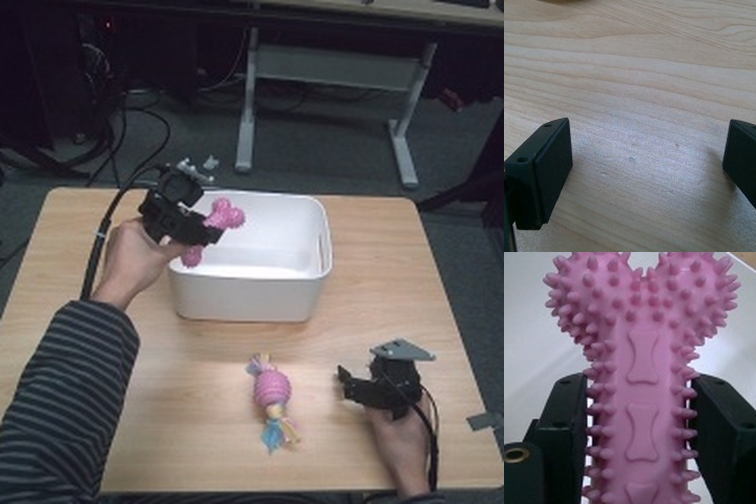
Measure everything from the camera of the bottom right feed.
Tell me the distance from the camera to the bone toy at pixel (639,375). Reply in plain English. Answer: From the viewpoint of this photo, the bone toy at pixel (639,375) is 9.1 centimeters away.
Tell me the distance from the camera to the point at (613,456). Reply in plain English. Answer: From the viewpoint of this photo, the point at (613,456) is 8.5 centimeters away.
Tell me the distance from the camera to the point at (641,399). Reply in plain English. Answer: From the viewpoint of this photo, the point at (641,399) is 9.0 centimeters away.
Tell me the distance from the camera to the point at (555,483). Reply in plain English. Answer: From the viewpoint of this photo, the point at (555,483) is 7.4 centimeters away.
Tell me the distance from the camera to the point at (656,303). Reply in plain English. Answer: From the viewpoint of this photo, the point at (656,303) is 9.6 centimeters away.
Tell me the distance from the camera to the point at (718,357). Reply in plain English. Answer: From the viewpoint of this photo, the point at (718,357) is 32.8 centimeters away.
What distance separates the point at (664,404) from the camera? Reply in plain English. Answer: The camera is separated from the point at (664,404) by 9.0 centimeters.
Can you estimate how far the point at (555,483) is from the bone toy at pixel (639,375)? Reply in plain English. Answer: A straight line from the bone toy at pixel (639,375) to the point at (555,483) would be 3.5 centimeters long.
